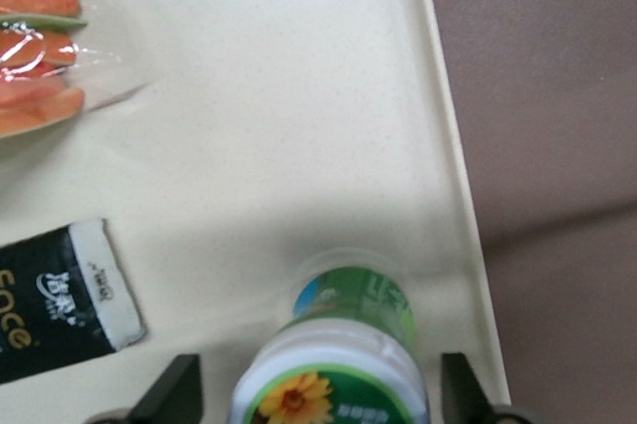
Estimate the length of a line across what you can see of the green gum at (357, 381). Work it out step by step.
True span ≈ 4.8 cm
Edge pixels: (239, 381), (423, 381)
Span in the image = 423 − 239 = 184 px
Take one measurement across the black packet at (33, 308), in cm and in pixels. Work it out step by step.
True span ≈ 5.2 cm
Edge pixels: (13, 244), (53, 370)
Span in the image = √((53 − 13)² + (370 − 244)²) = 132 px
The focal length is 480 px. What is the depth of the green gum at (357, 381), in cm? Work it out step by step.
Distance from the camera = focal length × true span ÷ span in the image = 480 × 4.8 ÷ 184 = 12.5 cm
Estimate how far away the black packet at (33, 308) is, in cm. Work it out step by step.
Distance from the camera = focal length × true span ÷ span in the image = 480 × 5.2 ÷ 132 = 18.9 cm
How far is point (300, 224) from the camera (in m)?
0.20
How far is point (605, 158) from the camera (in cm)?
19.0
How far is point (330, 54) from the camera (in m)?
0.19
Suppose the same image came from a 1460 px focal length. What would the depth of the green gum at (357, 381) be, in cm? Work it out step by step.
Distance from the camera = focal length × true span ÷ span in the image = 1460 × 4.8 ÷ 184 = 38.1 cm
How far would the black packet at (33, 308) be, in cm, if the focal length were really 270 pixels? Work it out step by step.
Distance from the camera = focal length × true span ÷ span in the image = 270 × 5.2 ÷ 132 = 10.6 cm
